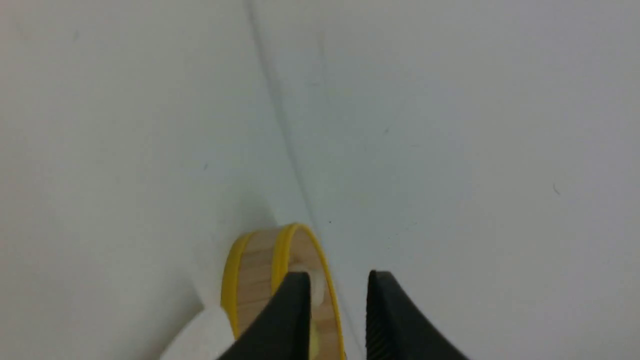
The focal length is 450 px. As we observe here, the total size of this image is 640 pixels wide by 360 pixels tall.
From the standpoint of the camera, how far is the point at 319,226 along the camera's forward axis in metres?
0.86

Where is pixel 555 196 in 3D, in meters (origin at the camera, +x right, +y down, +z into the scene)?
(0.384, 0.018, 0.749)

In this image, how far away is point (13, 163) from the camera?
23.5 centimetres

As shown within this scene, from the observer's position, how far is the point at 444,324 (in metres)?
0.90

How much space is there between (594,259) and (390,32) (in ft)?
1.71

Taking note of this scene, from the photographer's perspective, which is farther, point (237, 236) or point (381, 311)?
point (237, 236)

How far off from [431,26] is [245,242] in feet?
1.44

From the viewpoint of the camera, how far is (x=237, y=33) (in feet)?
2.17

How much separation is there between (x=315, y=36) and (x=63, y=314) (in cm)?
58.1

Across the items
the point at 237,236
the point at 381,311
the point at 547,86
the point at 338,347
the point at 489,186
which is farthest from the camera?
the point at 489,186

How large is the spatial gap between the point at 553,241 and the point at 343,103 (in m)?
0.43

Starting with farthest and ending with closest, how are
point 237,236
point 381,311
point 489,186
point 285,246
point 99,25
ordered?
point 489,186 > point 237,236 > point 285,246 > point 99,25 > point 381,311

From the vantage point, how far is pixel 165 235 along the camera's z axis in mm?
371

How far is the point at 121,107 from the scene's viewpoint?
1.113 feet

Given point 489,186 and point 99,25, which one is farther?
point 489,186

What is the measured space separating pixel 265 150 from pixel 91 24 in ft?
1.30

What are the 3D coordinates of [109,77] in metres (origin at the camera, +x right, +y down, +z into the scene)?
(-0.154, -0.078, 0.328)

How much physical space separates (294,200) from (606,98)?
1.710 ft

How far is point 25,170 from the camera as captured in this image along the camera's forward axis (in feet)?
0.80

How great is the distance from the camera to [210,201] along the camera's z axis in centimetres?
47.0

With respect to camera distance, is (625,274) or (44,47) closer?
(44,47)

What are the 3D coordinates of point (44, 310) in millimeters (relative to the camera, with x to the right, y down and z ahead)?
(-146, 66, 239)

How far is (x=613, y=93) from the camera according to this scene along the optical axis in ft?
2.21
